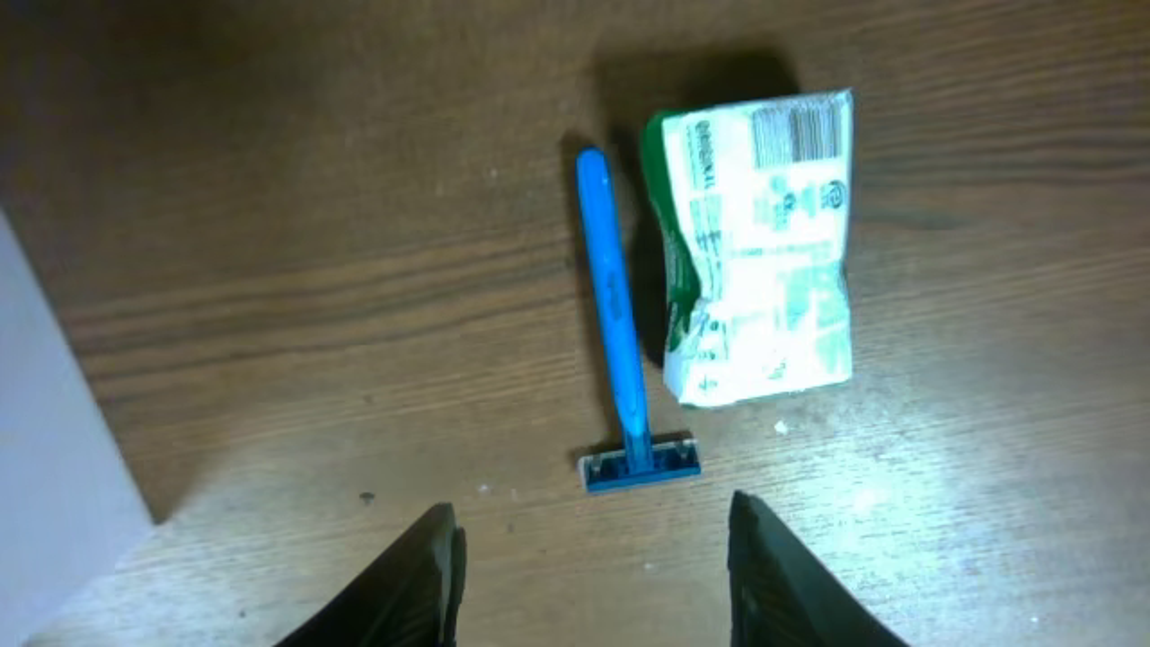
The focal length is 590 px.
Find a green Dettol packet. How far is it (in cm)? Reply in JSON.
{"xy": [744, 160], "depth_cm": 15.5}
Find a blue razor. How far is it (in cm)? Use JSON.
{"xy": [649, 464], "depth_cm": 19.7}
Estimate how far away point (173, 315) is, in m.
0.201
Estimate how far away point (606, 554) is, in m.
0.221
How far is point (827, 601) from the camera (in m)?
0.062
